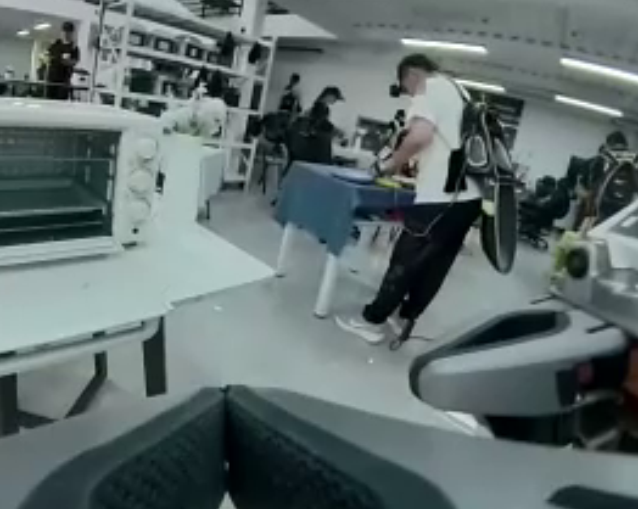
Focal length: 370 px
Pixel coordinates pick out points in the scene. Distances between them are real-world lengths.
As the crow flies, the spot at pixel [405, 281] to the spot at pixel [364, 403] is 0.66 meters.
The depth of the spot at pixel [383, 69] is 4.83 meters.
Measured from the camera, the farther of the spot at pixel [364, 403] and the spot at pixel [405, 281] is the spot at pixel [405, 281].
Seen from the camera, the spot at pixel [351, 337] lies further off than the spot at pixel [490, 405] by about 1.89 meters.
